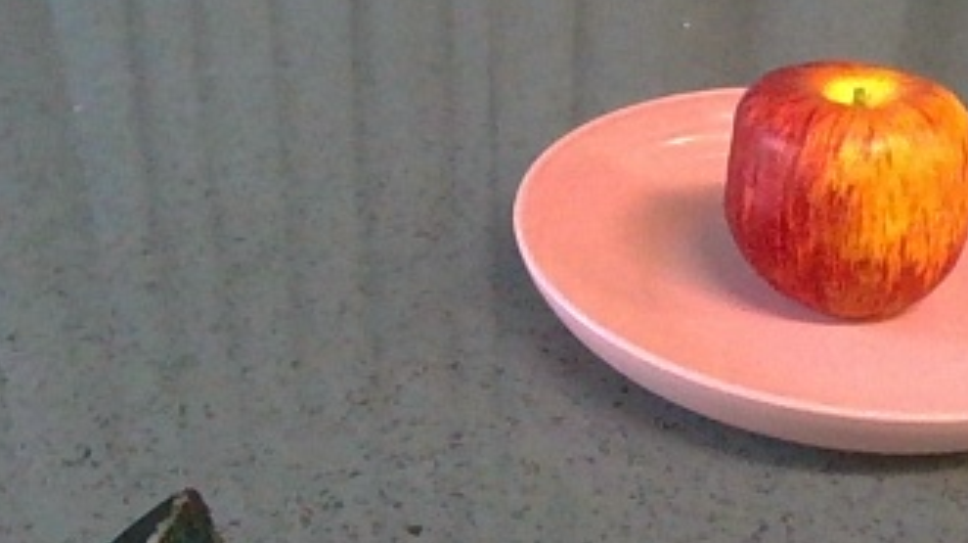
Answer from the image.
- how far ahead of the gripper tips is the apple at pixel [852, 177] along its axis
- 18.5 cm
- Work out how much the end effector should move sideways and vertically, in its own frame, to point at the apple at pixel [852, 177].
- 5.9 cm to the right, 5.9 cm down
